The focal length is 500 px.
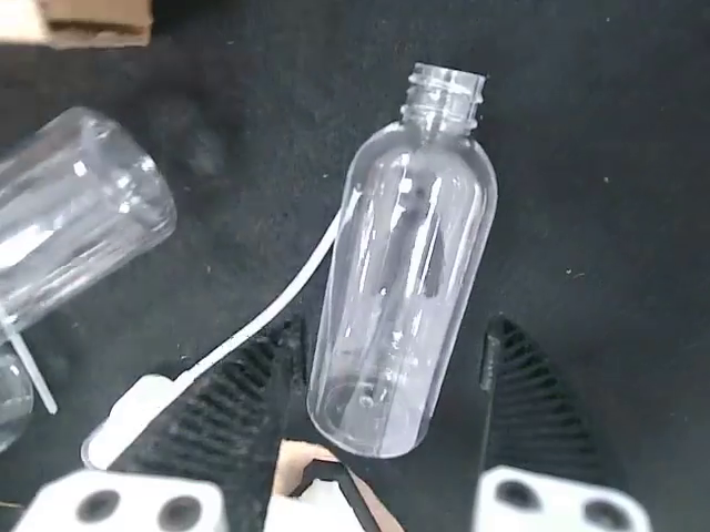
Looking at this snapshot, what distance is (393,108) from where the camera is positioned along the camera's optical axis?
0.153m

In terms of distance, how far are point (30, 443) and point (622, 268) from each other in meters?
0.245

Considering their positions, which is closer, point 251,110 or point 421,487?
point 251,110

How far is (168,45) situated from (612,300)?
6.60 inches

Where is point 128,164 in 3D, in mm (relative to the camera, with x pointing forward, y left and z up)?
(159, 69, 31)

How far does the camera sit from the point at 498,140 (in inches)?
5.98

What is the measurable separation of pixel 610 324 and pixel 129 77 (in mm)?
182

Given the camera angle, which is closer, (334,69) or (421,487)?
(334,69)

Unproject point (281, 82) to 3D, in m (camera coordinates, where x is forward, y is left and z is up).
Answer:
(0.154, 0.020, 0.055)

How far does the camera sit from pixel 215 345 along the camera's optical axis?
19.5cm

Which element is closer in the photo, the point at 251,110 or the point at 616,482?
the point at 616,482

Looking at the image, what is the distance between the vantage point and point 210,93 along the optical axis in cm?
15.6

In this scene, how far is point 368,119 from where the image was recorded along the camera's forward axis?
0.508ft

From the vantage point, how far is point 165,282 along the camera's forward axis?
181mm

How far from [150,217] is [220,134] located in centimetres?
3.5

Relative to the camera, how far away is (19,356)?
0.657ft

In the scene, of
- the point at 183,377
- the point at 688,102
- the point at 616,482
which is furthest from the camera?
the point at 183,377

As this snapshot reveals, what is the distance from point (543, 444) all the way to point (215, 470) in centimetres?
5.7

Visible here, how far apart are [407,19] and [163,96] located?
8.0cm

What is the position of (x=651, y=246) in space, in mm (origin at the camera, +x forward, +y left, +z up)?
(164, -98, 5)

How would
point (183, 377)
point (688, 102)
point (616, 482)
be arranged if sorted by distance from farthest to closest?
point (183, 377)
point (688, 102)
point (616, 482)

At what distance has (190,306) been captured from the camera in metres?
0.188

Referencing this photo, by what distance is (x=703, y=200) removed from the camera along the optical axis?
15.6 cm
